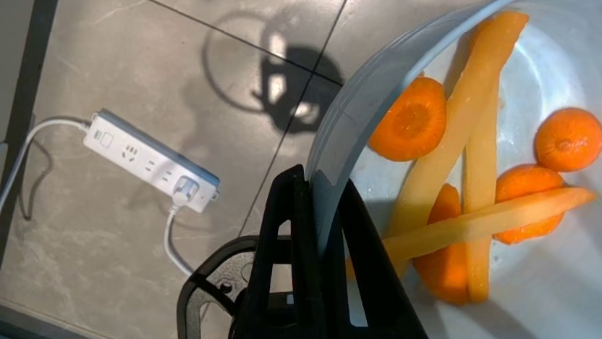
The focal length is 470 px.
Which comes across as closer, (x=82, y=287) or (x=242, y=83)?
(x=242, y=83)

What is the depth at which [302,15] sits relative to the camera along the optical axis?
67.8 centimetres

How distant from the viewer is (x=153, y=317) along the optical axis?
0.840 metres

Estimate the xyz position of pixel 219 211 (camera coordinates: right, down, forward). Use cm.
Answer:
(-13.6, 7.0, 77.1)

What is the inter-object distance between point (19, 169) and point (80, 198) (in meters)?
0.106

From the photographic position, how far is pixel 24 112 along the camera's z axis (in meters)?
0.713

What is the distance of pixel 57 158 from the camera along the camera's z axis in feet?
2.423

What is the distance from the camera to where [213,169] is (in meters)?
0.746

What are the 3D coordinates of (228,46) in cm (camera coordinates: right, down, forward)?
(-10.7, -17.6, 68.9)

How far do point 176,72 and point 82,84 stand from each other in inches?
5.75

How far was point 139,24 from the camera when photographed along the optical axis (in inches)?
26.65

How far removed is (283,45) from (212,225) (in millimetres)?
311

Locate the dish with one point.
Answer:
(568,244)

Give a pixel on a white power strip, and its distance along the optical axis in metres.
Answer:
(152, 159), 0.709 metres

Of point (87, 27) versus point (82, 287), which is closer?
point (87, 27)

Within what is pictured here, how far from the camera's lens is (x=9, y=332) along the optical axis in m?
0.852

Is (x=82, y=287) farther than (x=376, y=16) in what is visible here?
Yes

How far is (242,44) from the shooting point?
688 mm

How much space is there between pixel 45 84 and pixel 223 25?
0.290 metres
